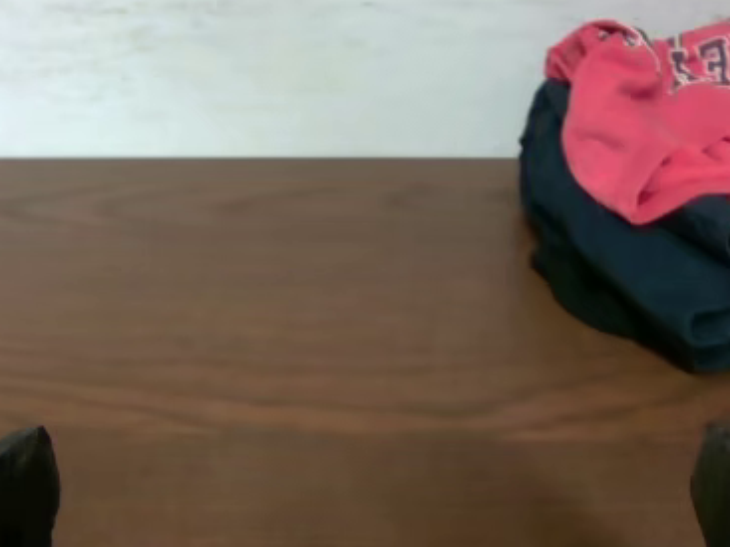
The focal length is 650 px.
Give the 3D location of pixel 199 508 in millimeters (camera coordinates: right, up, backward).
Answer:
(-74, -105, -295)

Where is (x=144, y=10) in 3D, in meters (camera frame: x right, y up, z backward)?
(-0.194, 0.231, -0.555)

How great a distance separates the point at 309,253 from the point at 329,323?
0.278 ft

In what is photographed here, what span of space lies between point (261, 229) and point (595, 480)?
12.08 inches

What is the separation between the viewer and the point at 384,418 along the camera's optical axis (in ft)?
1.108

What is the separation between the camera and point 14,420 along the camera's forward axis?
341mm

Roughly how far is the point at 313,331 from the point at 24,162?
40.4 cm

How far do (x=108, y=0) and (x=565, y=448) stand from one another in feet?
1.685

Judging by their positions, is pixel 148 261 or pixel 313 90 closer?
pixel 148 261

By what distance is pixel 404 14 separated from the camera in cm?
54.4

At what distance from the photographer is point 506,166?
1.952 ft

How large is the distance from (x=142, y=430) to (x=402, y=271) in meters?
0.202

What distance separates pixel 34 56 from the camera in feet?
1.912

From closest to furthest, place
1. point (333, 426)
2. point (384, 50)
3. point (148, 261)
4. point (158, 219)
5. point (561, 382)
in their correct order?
1. point (333, 426)
2. point (561, 382)
3. point (148, 261)
4. point (158, 219)
5. point (384, 50)

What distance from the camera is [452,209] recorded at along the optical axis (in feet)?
1.726

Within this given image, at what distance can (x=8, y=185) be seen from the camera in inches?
22.97

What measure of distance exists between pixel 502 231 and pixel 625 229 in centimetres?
14.2

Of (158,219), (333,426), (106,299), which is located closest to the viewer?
(333,426)

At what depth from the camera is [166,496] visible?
300 millimetres

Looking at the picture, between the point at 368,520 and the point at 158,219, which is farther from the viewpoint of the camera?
the point at 158,219

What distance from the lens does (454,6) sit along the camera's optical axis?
0.539 meters

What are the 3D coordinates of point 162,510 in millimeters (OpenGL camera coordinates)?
(-91, -106, -294)

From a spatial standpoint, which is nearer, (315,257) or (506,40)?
(315,257)
